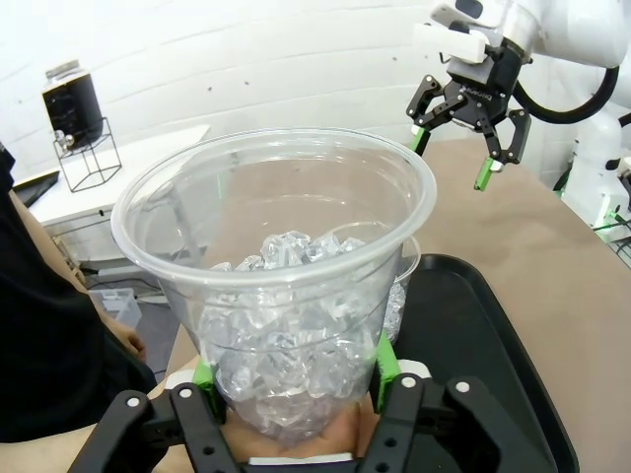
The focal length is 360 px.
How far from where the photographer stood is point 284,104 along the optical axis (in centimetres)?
155.2

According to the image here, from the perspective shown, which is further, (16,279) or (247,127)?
(247,127)

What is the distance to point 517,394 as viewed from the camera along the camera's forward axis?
0.839 feet

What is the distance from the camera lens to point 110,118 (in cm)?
151.9

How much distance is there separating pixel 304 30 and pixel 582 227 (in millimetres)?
1382

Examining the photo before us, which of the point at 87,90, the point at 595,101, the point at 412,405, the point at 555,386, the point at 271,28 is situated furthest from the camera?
the point at 271,28

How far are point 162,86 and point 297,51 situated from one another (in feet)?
2.12

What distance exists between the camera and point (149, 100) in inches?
58.85

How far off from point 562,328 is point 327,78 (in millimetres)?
1464

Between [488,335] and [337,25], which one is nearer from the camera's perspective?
[488,335]

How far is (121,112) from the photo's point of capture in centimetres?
150.9

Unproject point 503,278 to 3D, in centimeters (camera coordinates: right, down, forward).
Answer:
(22.1, 4.4, 37.9)

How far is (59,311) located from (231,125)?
1420mm

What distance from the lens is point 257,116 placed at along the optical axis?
1578 millimetres

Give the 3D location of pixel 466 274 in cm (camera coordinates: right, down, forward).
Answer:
(17.4, 3.8, 38.4)

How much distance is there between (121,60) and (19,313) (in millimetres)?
1575

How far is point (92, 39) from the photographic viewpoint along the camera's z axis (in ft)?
4.25

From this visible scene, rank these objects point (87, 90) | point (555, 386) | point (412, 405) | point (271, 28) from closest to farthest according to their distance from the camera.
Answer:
point (412, 405) → point (555, 386) → point (87, 90) → point (271, 28)

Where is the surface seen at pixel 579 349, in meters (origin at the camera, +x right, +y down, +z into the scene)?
(0.264, 0.108, 0.277)

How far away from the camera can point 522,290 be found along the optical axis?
35.9cm

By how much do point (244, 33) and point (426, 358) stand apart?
1.53 metres

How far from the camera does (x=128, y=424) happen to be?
7.8cm
